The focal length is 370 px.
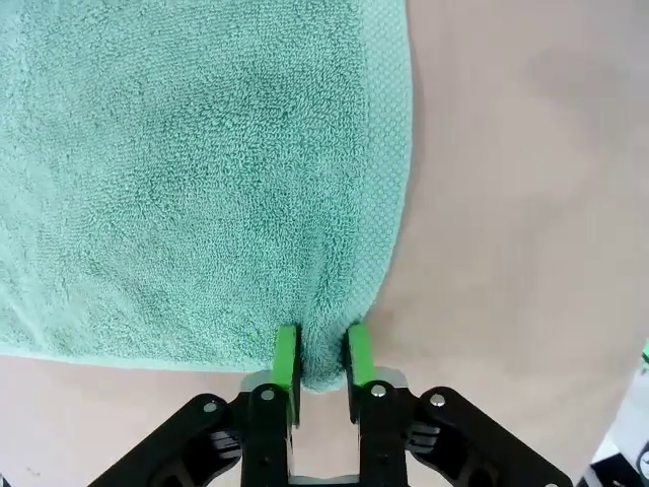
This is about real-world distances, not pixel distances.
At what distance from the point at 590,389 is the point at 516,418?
0.178ft

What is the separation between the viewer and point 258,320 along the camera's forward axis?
0.515 feet

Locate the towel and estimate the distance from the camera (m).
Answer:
[203,172], 0.137 m

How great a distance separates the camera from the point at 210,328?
159mm

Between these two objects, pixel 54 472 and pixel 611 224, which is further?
pixel 54 472

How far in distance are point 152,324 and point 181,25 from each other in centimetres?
13.2

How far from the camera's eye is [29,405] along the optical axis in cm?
19.0

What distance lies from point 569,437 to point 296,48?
0.28 meters

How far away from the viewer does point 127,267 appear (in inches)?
5.95

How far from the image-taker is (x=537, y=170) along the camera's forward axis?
0.13m

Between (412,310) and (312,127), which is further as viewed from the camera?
(412,310)

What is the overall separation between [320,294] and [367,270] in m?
0.02

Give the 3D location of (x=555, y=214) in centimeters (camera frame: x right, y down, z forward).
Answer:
(10.2, -1.6, 14.0)

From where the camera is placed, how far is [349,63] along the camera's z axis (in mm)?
122

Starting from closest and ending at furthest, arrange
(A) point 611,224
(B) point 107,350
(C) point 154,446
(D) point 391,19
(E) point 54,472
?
(C) point 154,446, (D) point 391,19, (A) point 611,224, (B) point 107,350, (E) point 54,472

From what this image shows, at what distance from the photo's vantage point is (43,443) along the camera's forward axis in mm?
206

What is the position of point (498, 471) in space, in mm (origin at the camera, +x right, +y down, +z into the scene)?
(42, 54, 71)

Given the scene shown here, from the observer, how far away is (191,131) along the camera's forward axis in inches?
5.20
